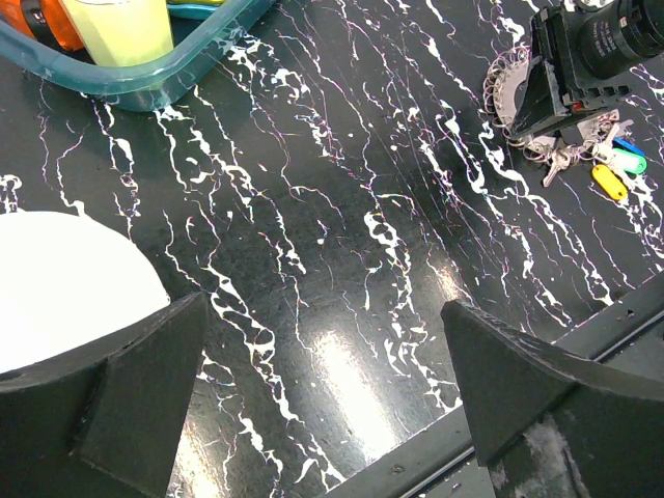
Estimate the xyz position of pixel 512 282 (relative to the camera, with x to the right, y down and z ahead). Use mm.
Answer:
(183, 31, 414)

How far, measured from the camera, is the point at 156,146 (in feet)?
1.29

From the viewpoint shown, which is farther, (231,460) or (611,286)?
(611,286)

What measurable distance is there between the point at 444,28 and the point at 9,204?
51.1cm

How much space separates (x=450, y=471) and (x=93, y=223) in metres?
0.37

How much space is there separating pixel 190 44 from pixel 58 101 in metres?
0.16

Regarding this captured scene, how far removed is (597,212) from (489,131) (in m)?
0.15

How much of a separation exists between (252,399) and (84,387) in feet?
0.94

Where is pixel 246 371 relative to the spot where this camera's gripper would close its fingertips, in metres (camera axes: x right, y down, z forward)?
(-0.073, 0.083, 0.199)

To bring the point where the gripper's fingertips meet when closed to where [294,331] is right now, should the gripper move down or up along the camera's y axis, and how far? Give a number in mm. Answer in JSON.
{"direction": "down", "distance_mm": 52}

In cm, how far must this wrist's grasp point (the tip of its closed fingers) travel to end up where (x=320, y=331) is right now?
22.5

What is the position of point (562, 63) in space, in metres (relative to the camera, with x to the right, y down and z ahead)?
(0.205, -0.169, 0.358)

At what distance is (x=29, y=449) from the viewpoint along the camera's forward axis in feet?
0.21

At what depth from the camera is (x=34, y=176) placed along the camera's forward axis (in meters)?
0.37

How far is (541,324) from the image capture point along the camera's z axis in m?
0.41

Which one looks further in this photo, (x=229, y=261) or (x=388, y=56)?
(x=388, y=56)

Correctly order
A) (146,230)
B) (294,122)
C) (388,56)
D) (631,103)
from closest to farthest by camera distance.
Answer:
(146,230) → (294,122) → (388,56) → (631,103)

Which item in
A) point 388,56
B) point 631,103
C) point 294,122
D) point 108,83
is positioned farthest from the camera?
point 631,103

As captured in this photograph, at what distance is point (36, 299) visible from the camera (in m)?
0.32

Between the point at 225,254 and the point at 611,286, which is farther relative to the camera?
the point at 611,286

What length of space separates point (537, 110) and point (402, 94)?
0.475 ft

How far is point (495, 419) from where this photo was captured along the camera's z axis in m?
0.10

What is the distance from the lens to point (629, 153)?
0.48m

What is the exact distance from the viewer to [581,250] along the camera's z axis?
43.9 cm

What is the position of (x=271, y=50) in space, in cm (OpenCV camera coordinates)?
(-7.0, -22.7, 45.0)

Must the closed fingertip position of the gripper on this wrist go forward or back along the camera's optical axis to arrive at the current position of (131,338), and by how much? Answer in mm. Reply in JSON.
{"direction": "back", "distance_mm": 52}

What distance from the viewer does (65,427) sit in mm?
70
